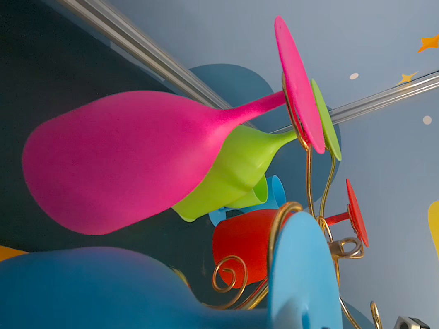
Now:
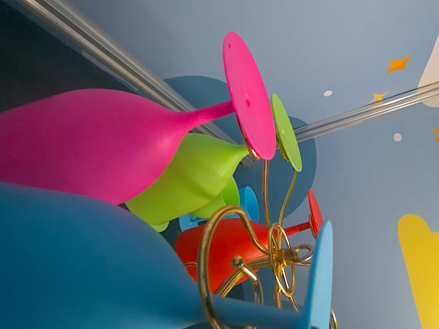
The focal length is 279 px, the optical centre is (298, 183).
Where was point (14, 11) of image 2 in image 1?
[45, 5]
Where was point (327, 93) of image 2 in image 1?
[353, 75]
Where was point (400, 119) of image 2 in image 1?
[431, 100]
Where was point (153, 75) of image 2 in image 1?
[179, 65]
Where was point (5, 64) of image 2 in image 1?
[40, 59]
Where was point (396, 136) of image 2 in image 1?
[426, 119]
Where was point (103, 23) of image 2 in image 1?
[130, 13]
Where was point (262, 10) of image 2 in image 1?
out of view
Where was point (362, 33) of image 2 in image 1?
[392, 9]
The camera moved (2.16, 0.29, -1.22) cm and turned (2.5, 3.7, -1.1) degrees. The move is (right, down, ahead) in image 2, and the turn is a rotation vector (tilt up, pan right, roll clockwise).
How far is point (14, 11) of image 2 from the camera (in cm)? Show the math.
Match in image 1: (45, 5)
Lens distortion: small, but non-square pixels can throw off triangulation
Depth ~ 38.4 cm
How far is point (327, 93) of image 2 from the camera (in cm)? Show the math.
Match in image 1: (353, 75)
Lens distortion: small, but non-square pixels can throw off triangulation
Depth ~ 78.5 cm
